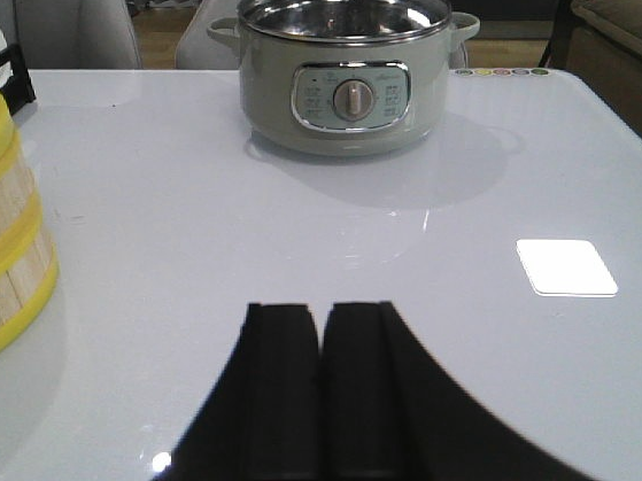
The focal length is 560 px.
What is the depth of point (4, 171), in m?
0.390
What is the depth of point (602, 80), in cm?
147.5
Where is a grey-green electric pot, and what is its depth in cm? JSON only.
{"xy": [348, 85], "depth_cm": 55.2}
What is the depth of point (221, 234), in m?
0.517
